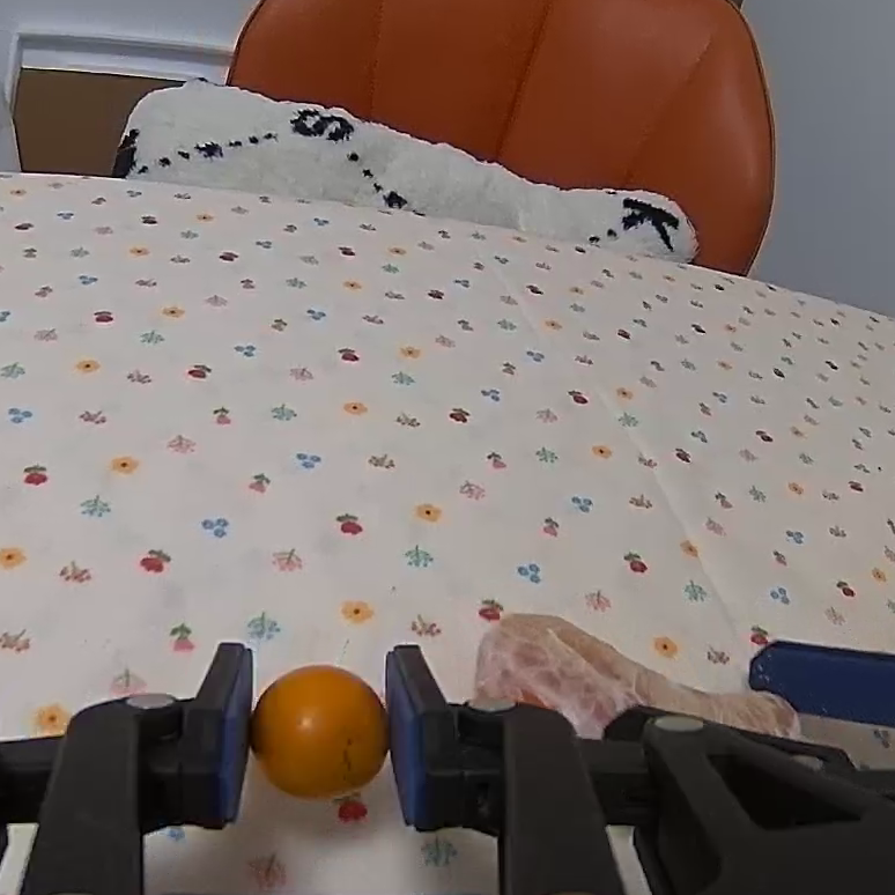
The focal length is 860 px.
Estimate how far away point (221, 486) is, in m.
0.245
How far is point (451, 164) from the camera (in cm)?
66.8
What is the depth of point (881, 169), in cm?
112.1
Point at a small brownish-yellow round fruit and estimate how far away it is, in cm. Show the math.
Position in the image: (317, 725)
Endpoints: (319, 665), (319, 798)
Size in the image = 798 - 665 = 133 px
True size ~ 2.2 cm
Depth = focal length * true size / size in the image = 860 * 2.2 / 133 = 14.2 cm
